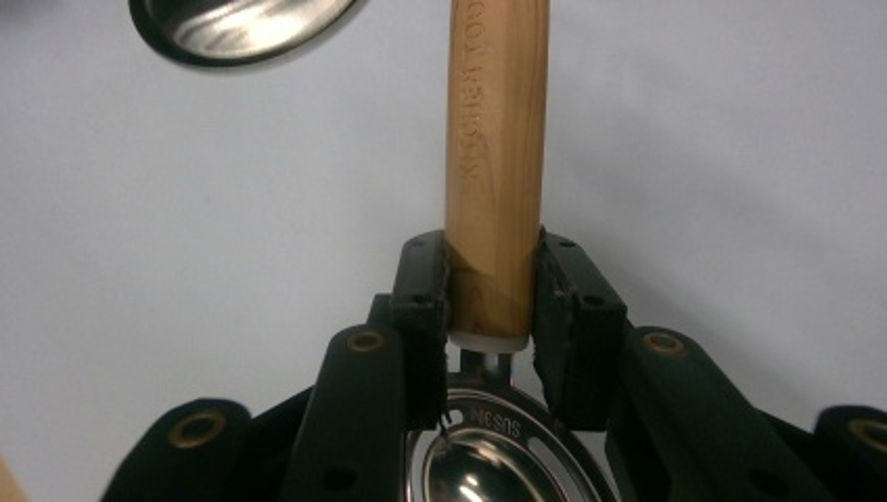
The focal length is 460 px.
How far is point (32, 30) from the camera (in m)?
0.25
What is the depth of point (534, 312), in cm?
9.8
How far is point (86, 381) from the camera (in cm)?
18.8
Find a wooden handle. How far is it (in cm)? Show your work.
Location: (501, 26)
Edge pixels: (448, 172), (540, 176)
Span in the image = √((540 − 448)² + (176 − 172)²) = 92 px
Real span ≈ 1.9 cm
Depth = focal length × real span ÷ span in the image = 460 × 1.9 ÷ 92 = 9.5 cm
